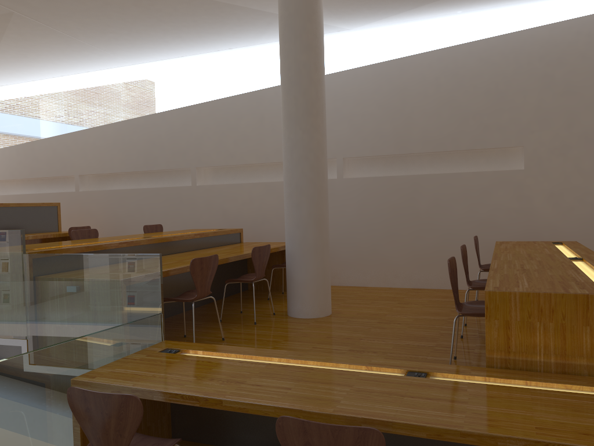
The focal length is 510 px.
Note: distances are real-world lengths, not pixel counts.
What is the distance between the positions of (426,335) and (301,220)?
1509mm

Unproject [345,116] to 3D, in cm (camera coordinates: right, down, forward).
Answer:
(61, -135, 652)

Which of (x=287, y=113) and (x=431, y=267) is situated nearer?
(x=287, y=113)

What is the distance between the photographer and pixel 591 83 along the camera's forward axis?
5490 millimetres

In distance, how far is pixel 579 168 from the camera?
18.3 ft

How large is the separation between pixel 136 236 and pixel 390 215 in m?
3.02

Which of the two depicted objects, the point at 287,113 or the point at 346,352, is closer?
the point at 346,352

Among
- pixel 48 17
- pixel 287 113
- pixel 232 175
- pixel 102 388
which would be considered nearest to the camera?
pixel 102 388

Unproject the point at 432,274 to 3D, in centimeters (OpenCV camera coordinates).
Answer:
(163, 62, 620)

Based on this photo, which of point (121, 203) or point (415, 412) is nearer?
point (415, 412)

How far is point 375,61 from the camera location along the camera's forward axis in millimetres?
6476

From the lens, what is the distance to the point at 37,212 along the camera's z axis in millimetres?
7051

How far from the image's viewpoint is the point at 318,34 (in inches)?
188

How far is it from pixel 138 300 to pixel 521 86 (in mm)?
4748

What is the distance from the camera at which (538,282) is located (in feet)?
8.88

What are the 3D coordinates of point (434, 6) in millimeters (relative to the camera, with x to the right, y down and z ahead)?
(1532, -2414, 5746)

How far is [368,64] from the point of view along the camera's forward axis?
651 cm

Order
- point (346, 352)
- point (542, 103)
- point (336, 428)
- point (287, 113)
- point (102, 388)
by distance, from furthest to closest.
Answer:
point (542, 103) > point (287, 113) > point (346, 352) > point (102, 388) > point (336, 428)

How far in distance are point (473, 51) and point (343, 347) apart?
3.97m

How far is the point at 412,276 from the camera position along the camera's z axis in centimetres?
629

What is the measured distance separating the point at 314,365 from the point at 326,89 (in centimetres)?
462

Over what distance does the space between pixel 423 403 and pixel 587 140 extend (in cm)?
460

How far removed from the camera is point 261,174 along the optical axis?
7244 millimetres
